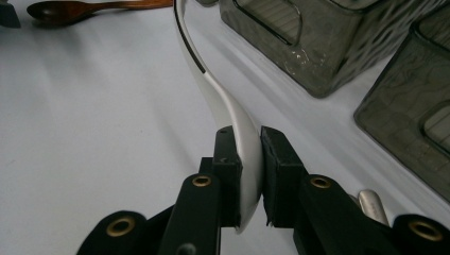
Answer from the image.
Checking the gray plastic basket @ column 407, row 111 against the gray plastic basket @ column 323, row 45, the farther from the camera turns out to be the gray plastic basket @ column 323, row 45.
